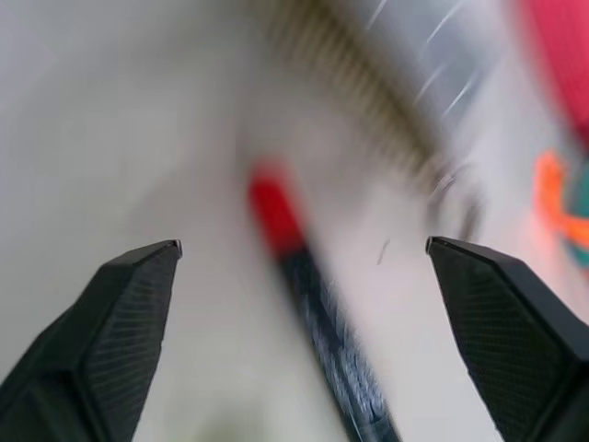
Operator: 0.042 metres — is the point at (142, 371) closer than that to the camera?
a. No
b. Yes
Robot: a. No
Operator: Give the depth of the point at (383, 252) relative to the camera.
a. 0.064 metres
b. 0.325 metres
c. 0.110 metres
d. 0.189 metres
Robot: d. 0.189 metres
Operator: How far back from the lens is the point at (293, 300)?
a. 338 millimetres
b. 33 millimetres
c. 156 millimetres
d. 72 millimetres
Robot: c. 156 millimetres
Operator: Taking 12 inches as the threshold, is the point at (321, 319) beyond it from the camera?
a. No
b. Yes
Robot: a. No
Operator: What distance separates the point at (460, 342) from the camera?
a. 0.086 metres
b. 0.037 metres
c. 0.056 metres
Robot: a. 0.086 metres
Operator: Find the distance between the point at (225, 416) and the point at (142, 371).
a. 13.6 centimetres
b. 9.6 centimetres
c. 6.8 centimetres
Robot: c. 6.8 centimetres
